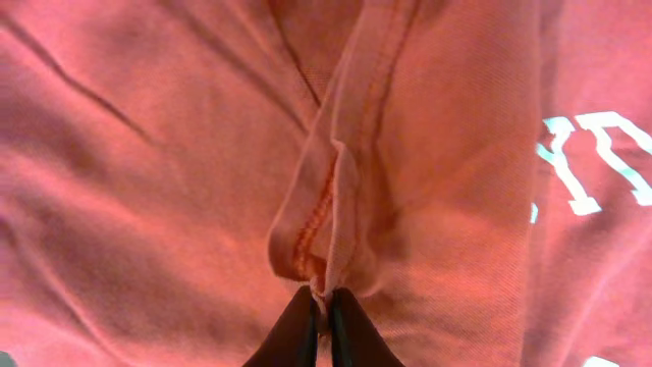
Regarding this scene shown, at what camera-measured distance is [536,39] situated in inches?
3.89

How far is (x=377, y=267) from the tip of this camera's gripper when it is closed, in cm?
2.0

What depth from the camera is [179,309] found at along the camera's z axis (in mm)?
100

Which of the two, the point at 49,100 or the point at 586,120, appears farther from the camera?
the point at 586,120

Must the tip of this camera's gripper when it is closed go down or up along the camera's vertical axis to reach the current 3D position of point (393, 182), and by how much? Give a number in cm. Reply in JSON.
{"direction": "up", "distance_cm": 3.5}

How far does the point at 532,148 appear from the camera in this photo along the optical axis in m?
0.098

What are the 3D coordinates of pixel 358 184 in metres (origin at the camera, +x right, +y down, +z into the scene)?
(0.011, 0.000, 0.101)

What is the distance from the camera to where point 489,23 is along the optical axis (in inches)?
3.78

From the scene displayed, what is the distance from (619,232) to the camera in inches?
4.45

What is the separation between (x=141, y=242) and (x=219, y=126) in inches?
1.64

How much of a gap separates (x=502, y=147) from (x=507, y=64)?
0.024 meters

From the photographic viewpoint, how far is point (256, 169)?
10.0 cm

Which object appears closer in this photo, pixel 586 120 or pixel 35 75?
pixel 35 75

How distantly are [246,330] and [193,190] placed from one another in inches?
1.81

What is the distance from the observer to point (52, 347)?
106 mm

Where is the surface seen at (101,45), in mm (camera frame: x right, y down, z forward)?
(-63, -39, 92)

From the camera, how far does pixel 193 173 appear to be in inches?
3.90

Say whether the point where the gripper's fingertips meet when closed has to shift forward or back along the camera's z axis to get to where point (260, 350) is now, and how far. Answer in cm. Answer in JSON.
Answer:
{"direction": "back", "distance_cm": 3.5}

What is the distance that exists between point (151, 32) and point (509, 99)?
0.105 m

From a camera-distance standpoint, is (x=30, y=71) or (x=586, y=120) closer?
(x=30, y=71)

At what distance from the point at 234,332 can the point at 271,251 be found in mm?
29

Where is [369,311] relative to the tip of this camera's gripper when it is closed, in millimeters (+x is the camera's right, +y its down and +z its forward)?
(15, 6, 10)

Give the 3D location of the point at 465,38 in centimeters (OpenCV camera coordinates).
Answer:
(4.2, -4.2, 9.6)

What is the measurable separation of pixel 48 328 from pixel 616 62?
0.206 metres

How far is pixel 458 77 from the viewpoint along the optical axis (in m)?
0.097
